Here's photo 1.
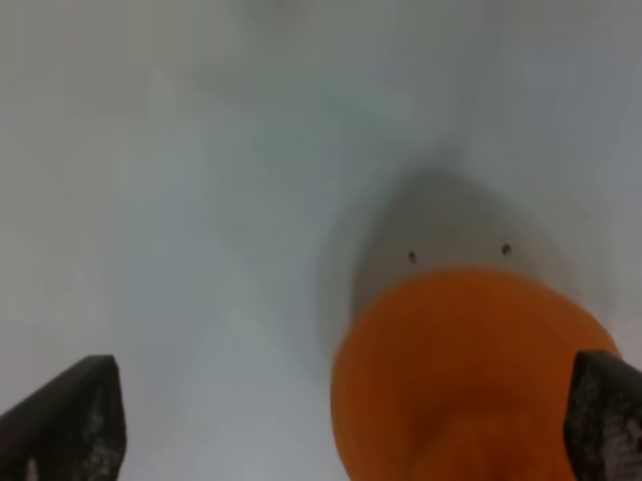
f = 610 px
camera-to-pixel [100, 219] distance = 0.221 meters.
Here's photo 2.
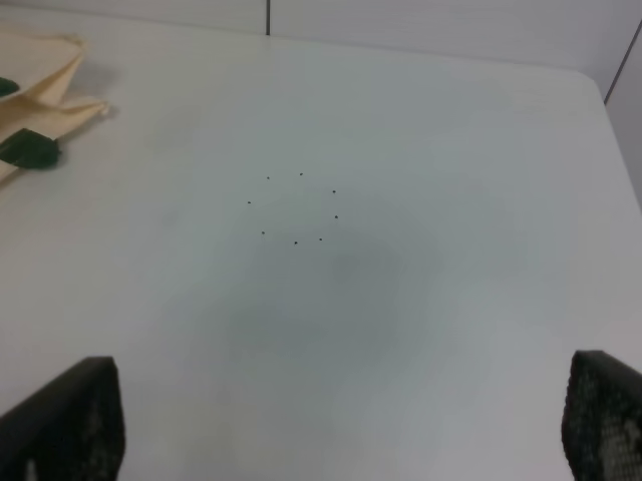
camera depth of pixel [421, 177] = 0.557 meters.
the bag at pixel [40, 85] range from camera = 0.580 meters.
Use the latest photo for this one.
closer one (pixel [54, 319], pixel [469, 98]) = Pixel [54, 319].
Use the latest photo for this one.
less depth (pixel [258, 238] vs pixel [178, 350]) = Pixel [178, 350].
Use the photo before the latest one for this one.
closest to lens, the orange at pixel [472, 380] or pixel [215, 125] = The orange at pixel [472, 380].
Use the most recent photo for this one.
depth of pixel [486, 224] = 0.520 meters.
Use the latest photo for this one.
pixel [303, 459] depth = 0.371 meters.
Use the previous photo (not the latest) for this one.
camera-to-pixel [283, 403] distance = 0.223 meters.
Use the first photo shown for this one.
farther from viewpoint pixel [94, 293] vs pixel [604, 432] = Pixel [94, 293].
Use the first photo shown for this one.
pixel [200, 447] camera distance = 0.227 meters.
